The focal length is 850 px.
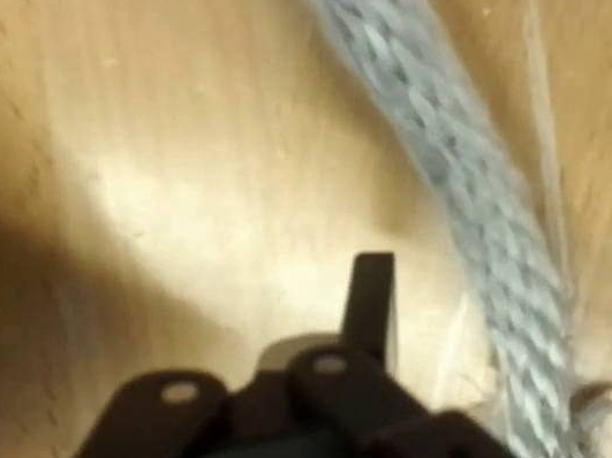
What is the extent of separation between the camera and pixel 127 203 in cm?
19.3

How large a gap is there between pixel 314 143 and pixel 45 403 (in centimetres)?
9.3

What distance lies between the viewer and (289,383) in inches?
4.55

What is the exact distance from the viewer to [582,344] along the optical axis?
194 millimetres

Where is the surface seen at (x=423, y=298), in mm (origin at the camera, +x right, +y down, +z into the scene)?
(27, 16, 190)

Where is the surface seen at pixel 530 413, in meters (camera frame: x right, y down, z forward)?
(0.052, 0.043, 0.189)

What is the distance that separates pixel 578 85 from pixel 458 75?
0.03 metres

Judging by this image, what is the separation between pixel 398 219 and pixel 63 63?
0.07 m

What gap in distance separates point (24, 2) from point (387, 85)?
2.91 inches

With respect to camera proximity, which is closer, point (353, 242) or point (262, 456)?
point (262, 456)

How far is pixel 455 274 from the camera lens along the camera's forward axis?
18.7 cm

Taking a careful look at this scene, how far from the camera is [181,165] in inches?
7.41

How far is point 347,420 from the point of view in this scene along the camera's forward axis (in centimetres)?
10.4

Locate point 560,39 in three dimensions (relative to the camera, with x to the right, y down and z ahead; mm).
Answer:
(52, -39, 168)

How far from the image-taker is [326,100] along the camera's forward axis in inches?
7.01

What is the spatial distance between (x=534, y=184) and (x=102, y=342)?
4.18 inches

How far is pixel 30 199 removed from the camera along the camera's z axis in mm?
196

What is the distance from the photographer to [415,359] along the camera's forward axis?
0.643 feet

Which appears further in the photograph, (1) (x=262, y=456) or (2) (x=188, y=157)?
(2) (x=188, y=157)

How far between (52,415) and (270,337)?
0.06m
